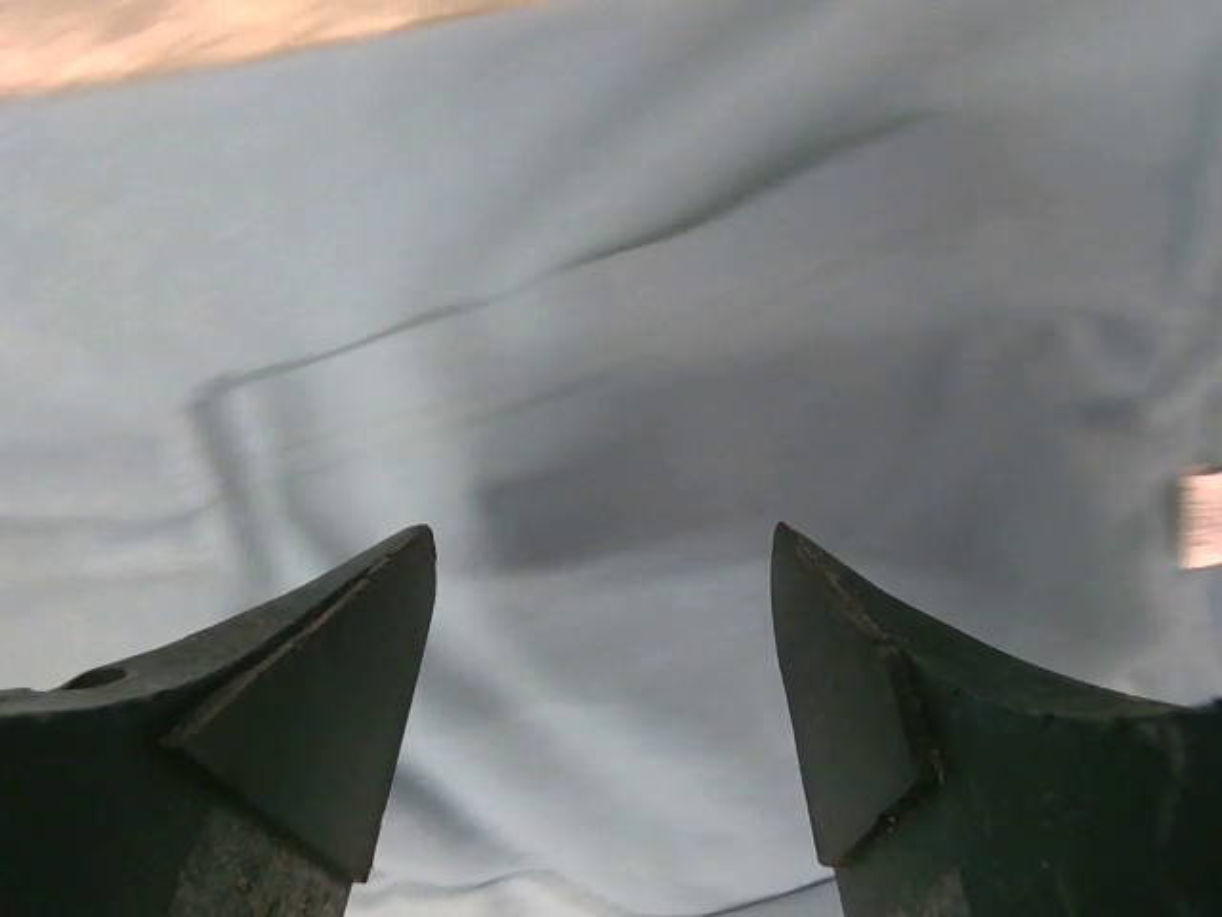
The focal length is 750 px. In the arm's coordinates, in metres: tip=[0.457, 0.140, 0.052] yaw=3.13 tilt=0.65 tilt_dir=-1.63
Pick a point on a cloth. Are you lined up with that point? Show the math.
Cloth: at (596, 291)
Where the gripper would land if lowered straight down: (601, 496)
Gap right in the image ≈ -0.001 m
Gap up in the image ≈ 0.049 m
Image right, in the arm's axes = (cos(yaw), sin(yaw)) = (cos(3.13), sin(3.13)) = (-1.000, 0.012)
Image up, in the arm's axes = (-sin(yaw), cos(yaw)) = (-0.012, -1.000)
Move = gap right * image right + gap up * image up = -0.001 * (-1.000, 0.012) + 0.049 * (-0.012, -1.000) = (0.000, -0.049) m
Target = tip + move = (0.457, 0.140) + (0.000, -0.049) = (0.457, 0.091) m
Distance to move = sqrt(0.000^2 + (-0.049)^2) = 0.049 m
Lined up (within 0.02 m)? 0.049 >= 0.02, so no
